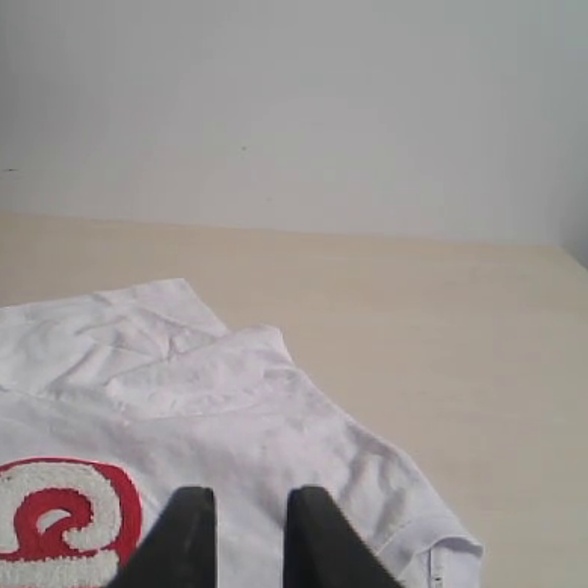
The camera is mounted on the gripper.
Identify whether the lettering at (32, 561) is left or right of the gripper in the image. Left.
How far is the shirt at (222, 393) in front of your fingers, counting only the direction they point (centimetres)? 30cm.
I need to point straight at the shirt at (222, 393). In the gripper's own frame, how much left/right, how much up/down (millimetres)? Left: 12mm; down: 117mm.
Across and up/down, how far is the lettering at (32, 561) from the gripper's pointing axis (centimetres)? Left: 9cm; down: 13cm.
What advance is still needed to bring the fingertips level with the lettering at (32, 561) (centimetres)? 16cm.
